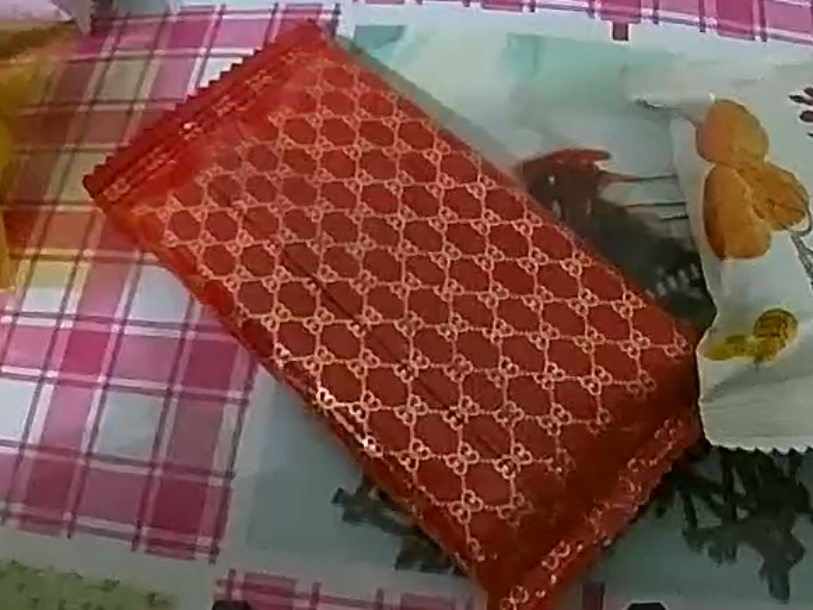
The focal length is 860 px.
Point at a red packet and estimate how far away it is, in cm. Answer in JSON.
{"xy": [503, 384], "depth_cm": 13.4}
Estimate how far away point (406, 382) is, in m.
0.136
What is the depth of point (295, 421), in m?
0.146
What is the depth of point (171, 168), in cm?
15.7
